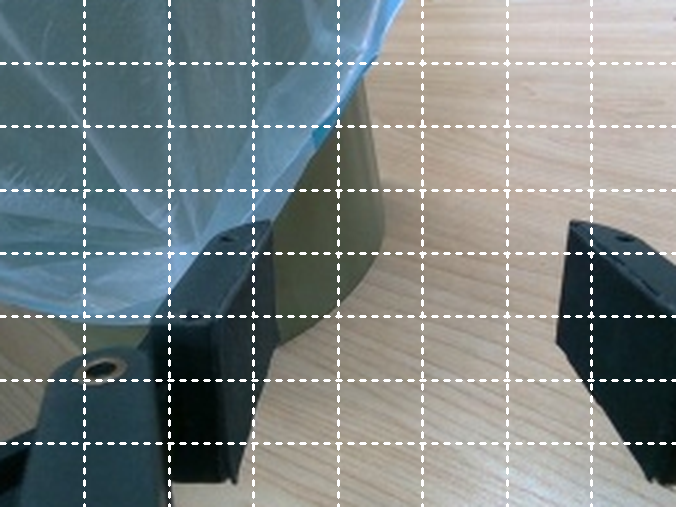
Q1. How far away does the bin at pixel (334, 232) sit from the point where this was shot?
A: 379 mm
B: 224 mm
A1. B

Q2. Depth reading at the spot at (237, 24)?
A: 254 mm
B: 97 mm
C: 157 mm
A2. C

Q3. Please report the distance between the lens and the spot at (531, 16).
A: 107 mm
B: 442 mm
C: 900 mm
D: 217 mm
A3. B

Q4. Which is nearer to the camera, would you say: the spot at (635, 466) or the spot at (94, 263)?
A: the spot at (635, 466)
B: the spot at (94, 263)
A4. A

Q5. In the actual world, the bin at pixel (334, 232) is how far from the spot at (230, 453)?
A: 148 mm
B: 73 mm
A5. A

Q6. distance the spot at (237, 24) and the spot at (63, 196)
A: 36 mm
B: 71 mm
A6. B

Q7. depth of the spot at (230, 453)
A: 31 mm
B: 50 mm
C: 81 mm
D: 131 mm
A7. C

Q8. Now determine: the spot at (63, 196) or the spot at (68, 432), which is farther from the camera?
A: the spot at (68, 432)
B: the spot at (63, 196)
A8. B

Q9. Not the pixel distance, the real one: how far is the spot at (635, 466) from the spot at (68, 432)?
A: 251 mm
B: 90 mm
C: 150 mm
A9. C

